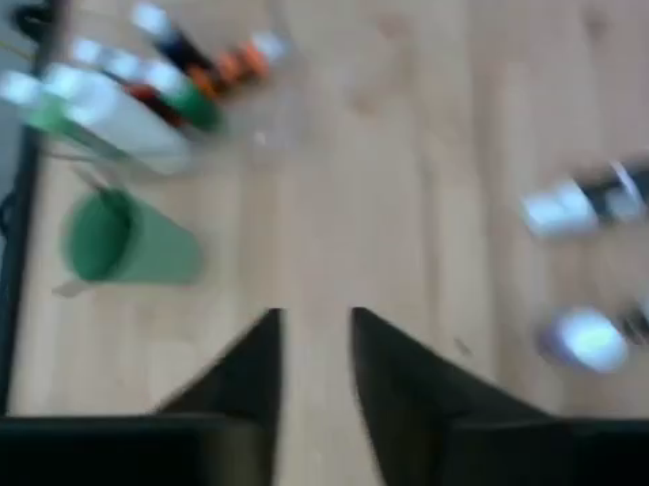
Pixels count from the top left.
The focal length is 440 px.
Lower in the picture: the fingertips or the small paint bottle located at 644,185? In the picture, the fingertips appear lower than the small paint bottle located at 644,185.
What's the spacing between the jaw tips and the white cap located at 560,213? I'd put it at 308 mm.
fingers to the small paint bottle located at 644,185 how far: I estimate 332 mm.
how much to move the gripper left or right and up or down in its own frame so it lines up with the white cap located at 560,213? Move 208 mm right and 35 mm down.
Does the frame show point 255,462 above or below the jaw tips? In the frame, point 255,462 is below the jaw tips.
